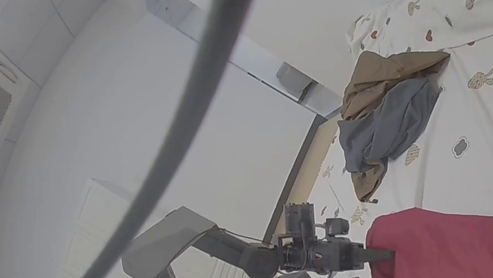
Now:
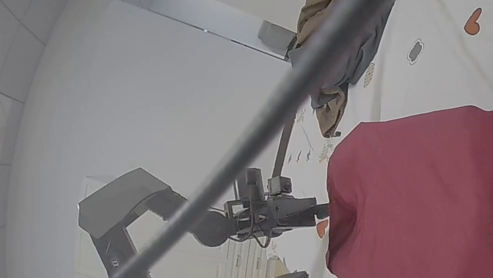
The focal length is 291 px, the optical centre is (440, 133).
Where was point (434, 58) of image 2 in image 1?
[478, 157]
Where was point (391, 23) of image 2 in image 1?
[435, 114]
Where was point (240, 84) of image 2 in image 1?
[254, 120]
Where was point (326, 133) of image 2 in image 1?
[362, 198]
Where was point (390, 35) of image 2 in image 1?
[435, 124]
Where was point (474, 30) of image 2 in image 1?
out of view
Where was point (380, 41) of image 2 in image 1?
[423, 126]
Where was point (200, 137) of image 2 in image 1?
[207, 164]
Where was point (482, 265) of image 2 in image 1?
out of view
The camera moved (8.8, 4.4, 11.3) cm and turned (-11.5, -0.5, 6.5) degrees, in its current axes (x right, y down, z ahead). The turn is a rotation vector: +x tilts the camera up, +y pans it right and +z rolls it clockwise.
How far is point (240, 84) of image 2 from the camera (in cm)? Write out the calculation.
Match in image 1: (254, 120)
Lens distortion: too large to triangulate
Depth: about 285.8 cm
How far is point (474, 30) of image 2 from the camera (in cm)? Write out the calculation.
Match in image 1: out of view, so can't triangulate
Depth: about 39.0 cm
